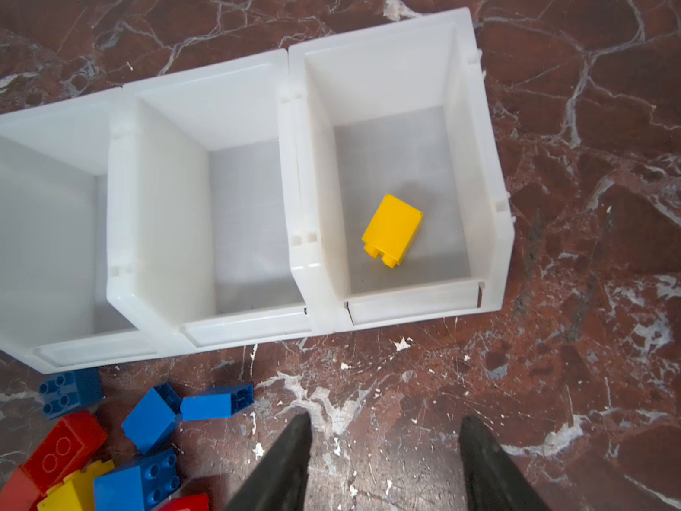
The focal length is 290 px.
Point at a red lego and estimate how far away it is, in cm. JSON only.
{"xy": [77, 436], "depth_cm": 23.5}
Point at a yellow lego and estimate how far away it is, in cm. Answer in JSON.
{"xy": [396, 220], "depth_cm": 21.7}
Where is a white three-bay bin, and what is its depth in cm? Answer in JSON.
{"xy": [238, 164], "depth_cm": 27.2}
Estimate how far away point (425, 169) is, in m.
0.254
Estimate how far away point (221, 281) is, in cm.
25.9
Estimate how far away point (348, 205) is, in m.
0.255
